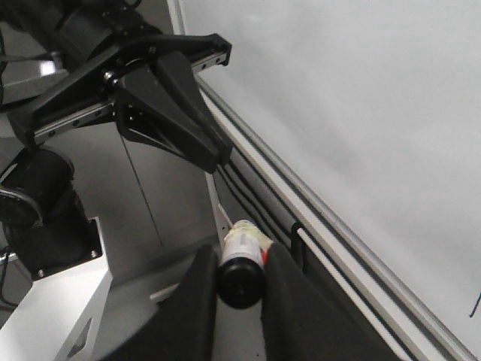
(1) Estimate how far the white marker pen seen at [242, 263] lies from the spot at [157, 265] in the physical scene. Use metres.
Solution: around 1.398 m
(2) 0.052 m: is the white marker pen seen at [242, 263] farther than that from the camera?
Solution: yes
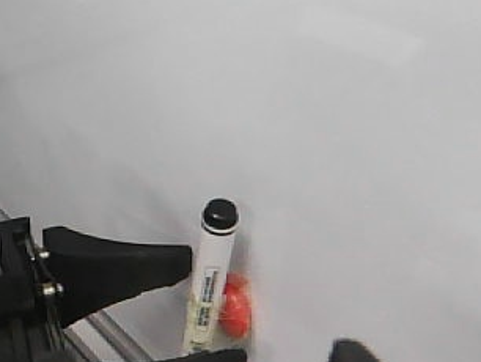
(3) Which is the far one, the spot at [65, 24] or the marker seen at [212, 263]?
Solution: the spot at [65, 24]
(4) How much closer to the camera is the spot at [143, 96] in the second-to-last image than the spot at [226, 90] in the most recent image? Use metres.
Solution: 0.114 m
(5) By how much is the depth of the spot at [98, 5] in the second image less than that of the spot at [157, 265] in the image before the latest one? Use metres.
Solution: 1.036 m
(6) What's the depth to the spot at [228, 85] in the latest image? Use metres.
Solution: around 0.319 m
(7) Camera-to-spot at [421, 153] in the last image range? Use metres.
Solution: around 0.250 m
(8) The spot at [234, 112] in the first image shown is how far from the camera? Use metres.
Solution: around 0.628 m
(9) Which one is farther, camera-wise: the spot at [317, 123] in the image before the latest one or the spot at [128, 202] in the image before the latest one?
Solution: the spot at [128, 202] in the image before the latest one
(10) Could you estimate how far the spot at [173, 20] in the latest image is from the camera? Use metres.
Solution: around 0.333 m
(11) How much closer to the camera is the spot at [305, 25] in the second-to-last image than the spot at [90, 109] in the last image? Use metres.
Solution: 0.078 m
